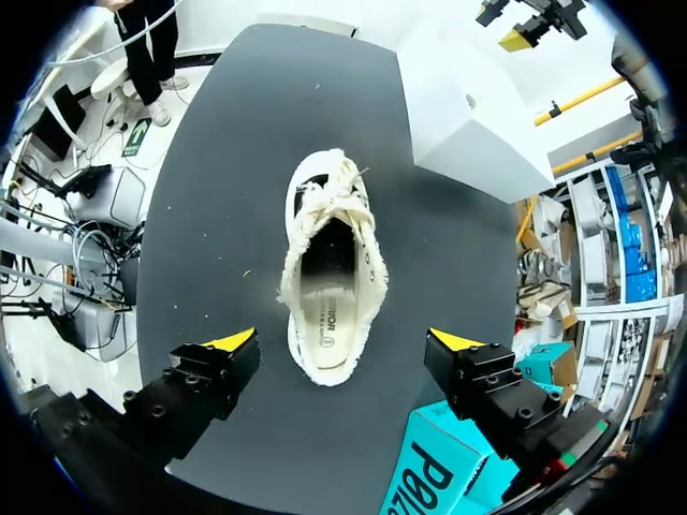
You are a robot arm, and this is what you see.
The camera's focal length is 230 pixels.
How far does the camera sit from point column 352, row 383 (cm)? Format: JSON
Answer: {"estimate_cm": 26.4}
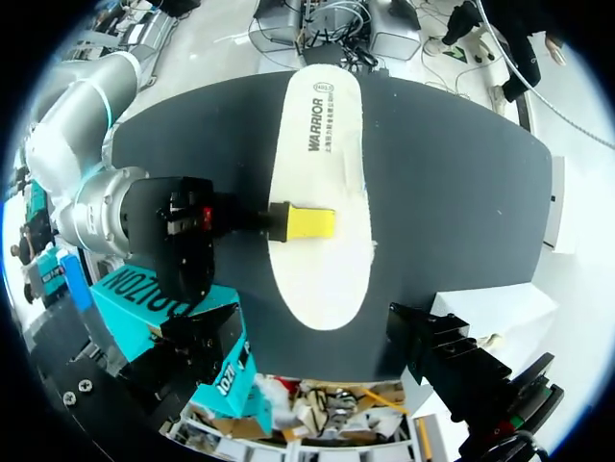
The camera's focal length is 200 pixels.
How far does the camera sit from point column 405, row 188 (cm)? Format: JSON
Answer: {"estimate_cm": 28.9}
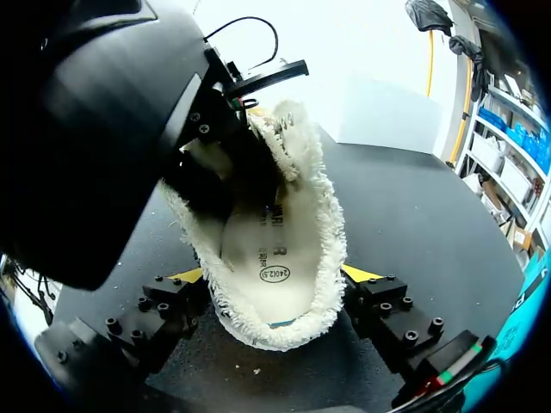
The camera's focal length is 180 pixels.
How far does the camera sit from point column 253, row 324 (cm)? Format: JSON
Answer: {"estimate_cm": 7.1}
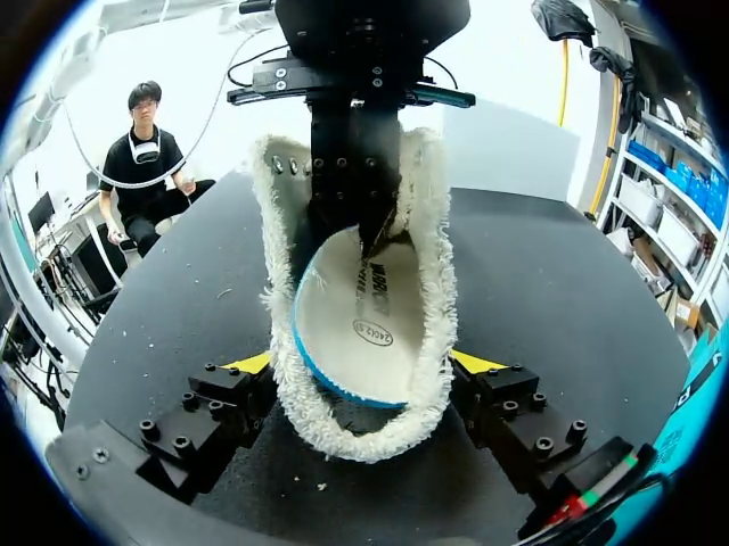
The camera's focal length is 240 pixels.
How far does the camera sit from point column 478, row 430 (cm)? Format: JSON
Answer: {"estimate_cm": 6.4}
